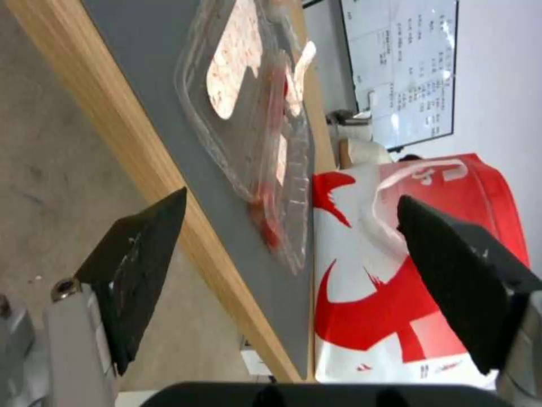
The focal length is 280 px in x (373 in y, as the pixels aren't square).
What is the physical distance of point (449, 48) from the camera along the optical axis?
8.567ft

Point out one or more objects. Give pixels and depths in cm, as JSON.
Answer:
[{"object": "tray", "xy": [248, 113], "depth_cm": 29.0}]

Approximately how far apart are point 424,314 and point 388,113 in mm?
3056

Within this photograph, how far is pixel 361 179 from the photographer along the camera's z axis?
0.50m

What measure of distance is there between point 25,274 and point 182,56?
32.66 inches

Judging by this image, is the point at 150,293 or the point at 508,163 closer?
the point at 150,293

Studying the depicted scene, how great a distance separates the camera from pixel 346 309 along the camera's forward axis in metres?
0.42

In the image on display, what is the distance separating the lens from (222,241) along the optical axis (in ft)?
0.71

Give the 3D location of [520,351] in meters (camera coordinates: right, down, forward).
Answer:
(0.067, 0.029, 0.072)

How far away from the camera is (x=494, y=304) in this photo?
79 mm

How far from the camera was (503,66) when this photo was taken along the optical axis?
2563 millimetres

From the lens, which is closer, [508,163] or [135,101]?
[135,101]

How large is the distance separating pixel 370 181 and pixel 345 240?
95mm

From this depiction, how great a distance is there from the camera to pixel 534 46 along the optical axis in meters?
2.45

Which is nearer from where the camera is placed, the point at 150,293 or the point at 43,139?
the point at 150,293

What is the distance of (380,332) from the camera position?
0.39 m

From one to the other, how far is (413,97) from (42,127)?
3.12 m

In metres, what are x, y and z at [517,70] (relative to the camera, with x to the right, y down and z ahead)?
(2.324, -0.936, 2.546)
